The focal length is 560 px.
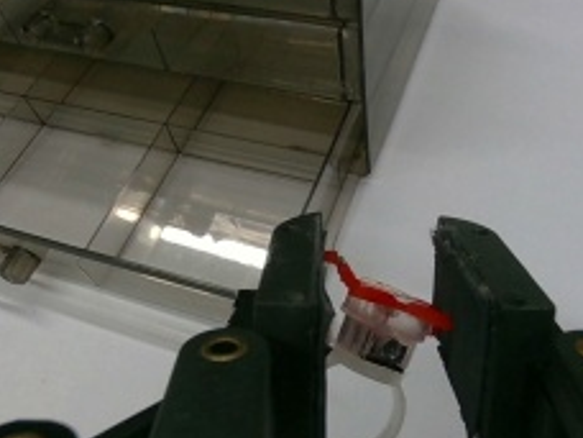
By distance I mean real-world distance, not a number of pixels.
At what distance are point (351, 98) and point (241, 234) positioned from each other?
65mm

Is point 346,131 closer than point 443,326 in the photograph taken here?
No

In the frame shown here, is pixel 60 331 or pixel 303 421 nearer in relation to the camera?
pixel 303 421

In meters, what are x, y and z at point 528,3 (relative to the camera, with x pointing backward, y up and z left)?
(-0.274, 0.109, -0.120)

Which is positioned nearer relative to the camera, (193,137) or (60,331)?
(60,331)

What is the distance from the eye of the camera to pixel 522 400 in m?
0.072

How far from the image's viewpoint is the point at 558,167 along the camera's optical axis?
21.2 centimetres

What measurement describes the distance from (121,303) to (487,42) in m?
0.201

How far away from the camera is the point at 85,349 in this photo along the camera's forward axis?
195 mm

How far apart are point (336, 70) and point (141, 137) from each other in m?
0.105

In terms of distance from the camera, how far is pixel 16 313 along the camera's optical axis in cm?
20.8

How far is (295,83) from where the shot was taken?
19.4 centimetres

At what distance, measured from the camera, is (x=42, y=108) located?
0.881ft

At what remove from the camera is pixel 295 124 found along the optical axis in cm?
24.1

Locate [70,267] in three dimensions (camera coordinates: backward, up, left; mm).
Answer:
(-197, -17, 76)

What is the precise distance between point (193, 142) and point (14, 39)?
8.3 cm

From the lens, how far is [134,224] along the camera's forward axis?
0.222m

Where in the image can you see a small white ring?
(374,344)
